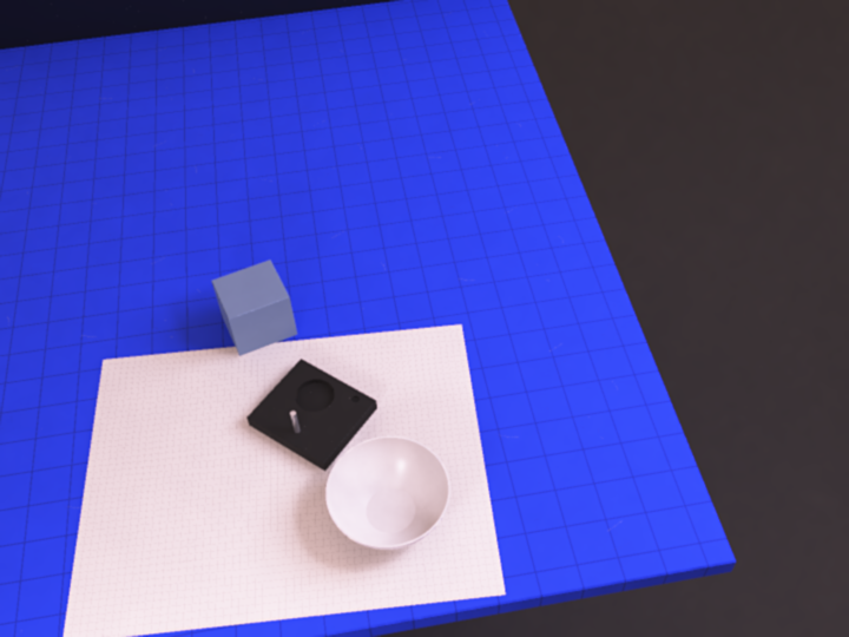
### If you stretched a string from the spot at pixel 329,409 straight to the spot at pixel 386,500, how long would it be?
5.4 inches

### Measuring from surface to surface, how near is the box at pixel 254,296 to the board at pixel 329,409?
2.0 inches

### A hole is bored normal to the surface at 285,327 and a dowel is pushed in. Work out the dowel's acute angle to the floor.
0°

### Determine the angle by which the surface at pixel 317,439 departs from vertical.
90°

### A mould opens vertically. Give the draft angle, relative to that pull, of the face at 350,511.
48°

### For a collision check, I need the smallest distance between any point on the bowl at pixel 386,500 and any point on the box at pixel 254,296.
8.7 inches

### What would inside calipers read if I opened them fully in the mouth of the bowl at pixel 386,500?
5.3 inches

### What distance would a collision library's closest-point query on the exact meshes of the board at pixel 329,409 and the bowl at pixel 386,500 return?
1.4 inches

